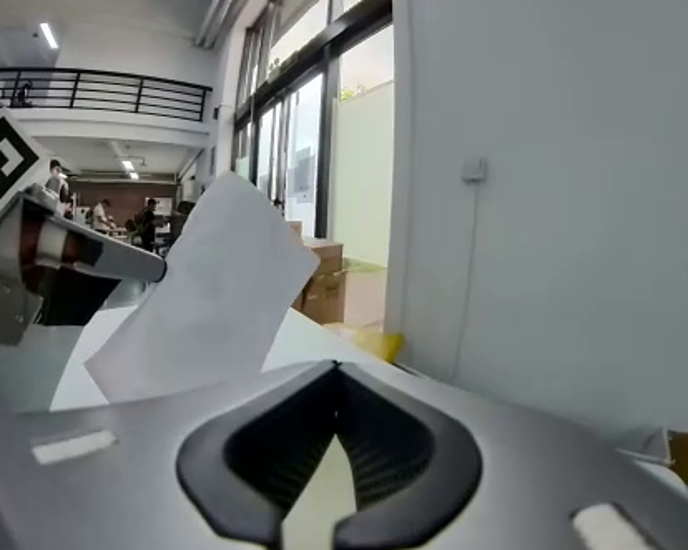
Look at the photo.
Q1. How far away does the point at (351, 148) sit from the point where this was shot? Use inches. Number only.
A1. 66.3

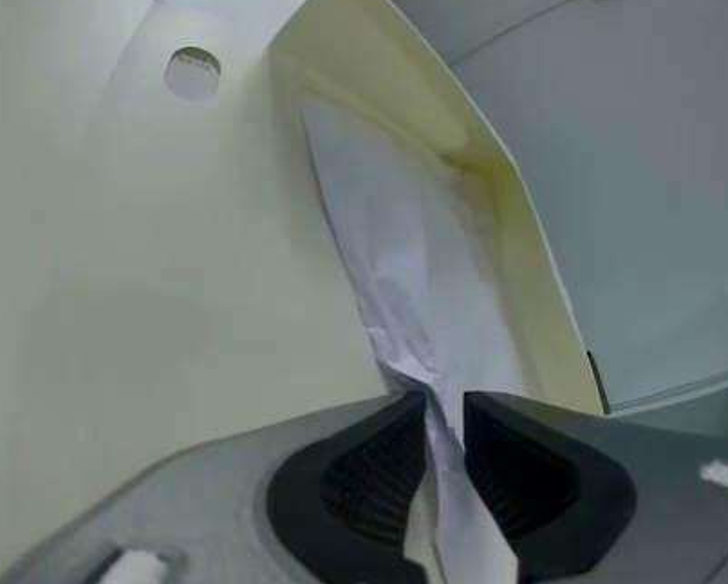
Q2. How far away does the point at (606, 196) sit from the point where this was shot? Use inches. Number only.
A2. 23.6

